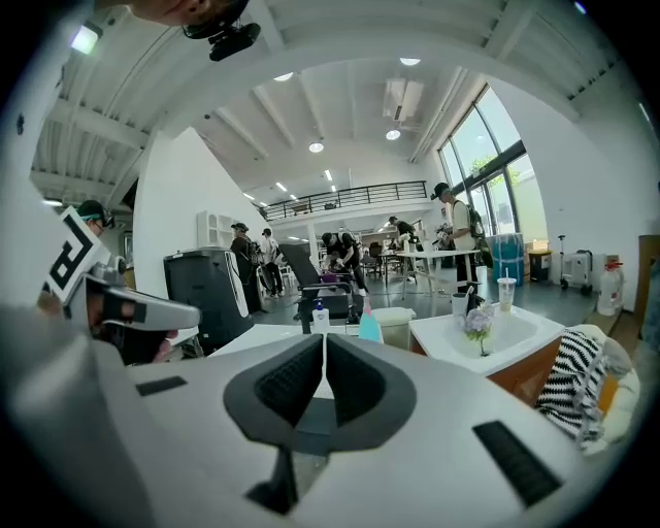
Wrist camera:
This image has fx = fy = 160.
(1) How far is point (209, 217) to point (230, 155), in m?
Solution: 4.741 m
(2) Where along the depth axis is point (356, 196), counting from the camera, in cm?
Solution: 591.8 cm
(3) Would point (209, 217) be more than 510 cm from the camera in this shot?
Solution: Nope
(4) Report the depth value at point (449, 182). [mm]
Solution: 4286 mm
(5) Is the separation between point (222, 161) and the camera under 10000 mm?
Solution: Yep
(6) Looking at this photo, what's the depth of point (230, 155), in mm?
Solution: 4999 mm
